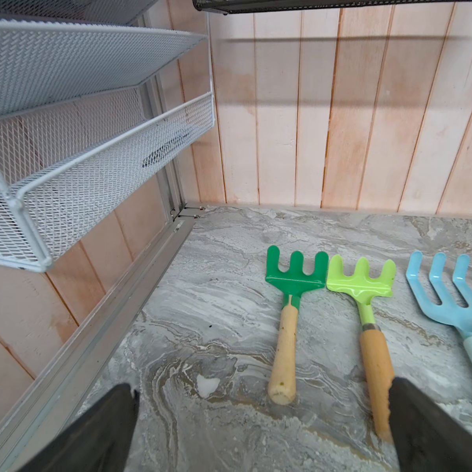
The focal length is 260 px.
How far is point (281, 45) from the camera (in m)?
0.382
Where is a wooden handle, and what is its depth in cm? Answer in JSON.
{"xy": [376, 358], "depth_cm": 22.3}
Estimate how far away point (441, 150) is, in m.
0.416
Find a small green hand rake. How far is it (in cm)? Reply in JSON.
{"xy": [292, 281], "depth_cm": 31.5}
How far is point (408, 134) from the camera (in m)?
0.413
